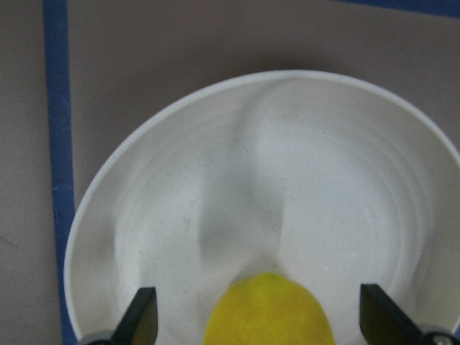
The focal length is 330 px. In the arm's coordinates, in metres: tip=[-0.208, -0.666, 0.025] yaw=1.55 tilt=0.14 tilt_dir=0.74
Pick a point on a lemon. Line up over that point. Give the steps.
Lemon: pixel (267, 309)
Where the gripper would land: (256, 292)
Gap right in the image ≈ 0.002 m
Gap up in the image ≈ 0.005 m (measured parallel to the ground, though from here the point appears below the landing spot)
Image right, in the arm's axes = (cos(yaw), sin(yaw)) = (cos(1.55), sin(1.55)) = (0.021, 1.000)
Image up, in the arm's axes = (-sin(yaw), cos(yaw)) = (-1.000, 0.021)
Move = gap right × image right + gap up × image up = 0.002 × (0.021, 1.000) + 0.005 × (-1.000, 0.021) = (-0.005, 0.002) m
Target = tip + move = (-0.208, -0.666) + (-0.005, 0.002) = (-0.213, -0.664) m
Length of the move = √((-0.005)² + 0.002²) = 0.005 m
Lined up before the move (within 0.02 m)? 0.005 < 0.02, so yes
